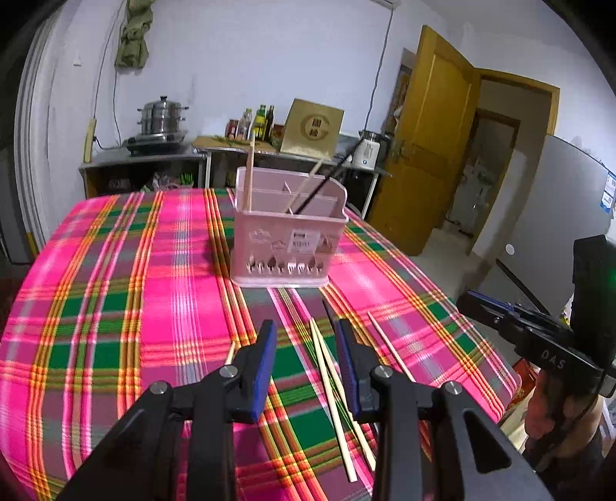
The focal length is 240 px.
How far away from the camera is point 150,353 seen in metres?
0.198

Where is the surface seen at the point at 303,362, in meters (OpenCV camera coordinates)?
(-0.001, 0.106, 0.242)

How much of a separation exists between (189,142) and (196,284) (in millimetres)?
1287

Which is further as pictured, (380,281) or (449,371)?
(380,281)

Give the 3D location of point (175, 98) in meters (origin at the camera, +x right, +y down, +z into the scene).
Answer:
(-0.822, -1.057, 1.064)

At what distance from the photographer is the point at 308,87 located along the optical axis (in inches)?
50.92

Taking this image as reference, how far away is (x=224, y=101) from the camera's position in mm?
1198

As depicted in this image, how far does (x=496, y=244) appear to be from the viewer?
224.4 cm

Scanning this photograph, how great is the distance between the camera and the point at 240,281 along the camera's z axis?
0.317 meters

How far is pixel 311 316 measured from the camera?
301 mm

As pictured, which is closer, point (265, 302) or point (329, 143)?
point (265, 302)

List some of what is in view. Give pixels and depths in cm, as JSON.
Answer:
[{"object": "steel counter", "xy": [154, 154], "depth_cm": 89.1}, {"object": "yellow door", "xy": [427, 135], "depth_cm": 136.6}, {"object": "pink utensil holder", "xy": [287, 239], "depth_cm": 29.4}]

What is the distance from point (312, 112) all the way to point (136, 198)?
0.957 metres

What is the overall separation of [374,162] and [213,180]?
1011mm

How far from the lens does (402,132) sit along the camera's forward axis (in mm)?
1302

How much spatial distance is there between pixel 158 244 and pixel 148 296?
12.6 cm

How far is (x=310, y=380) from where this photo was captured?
0.739ft

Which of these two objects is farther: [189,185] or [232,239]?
[189,185]
